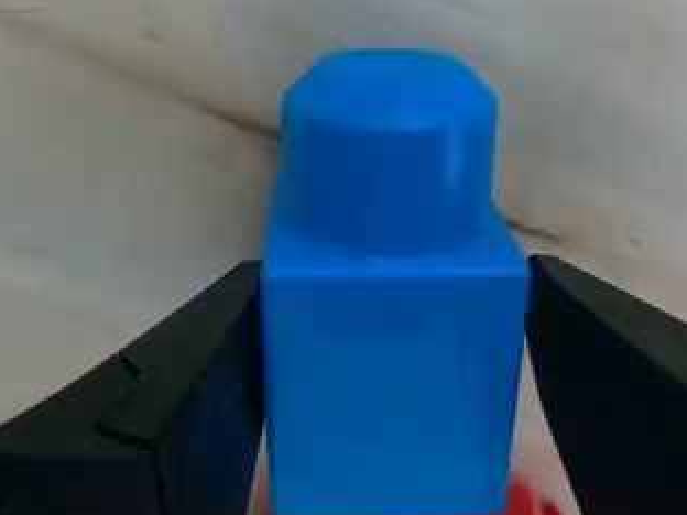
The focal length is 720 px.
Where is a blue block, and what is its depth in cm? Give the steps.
Location: (390, 313)
Opposite edges: (260, 287), (529, 287)
Size in the image = 529 - 260 = 269 px
Actual size ~ 3.2 cm
Depth = focal length * actual size / size in the image = 720 * 3.2 / 269 = 8.6 cm
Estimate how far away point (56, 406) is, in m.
0.064
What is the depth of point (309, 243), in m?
0.090
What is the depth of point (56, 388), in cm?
12.2
